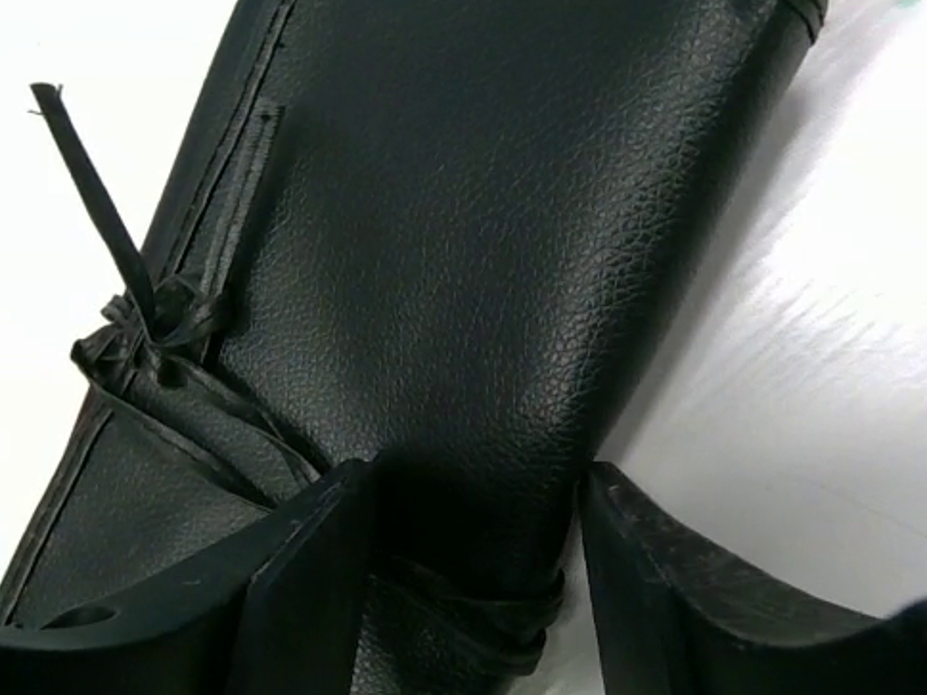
Quick sanity check: is the black pouch @ x=500, y=211 closer than 10 cm to the end effector tips? Answer yes or no. -> Yes
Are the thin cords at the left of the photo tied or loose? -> They are tied in a knot, with loose ends sticking out.
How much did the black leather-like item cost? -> The photo doesn't show a price, so I can't tell what it cost.
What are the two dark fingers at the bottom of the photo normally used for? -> Gripping and picking things up
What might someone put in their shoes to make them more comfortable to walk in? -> Cushioned insoles
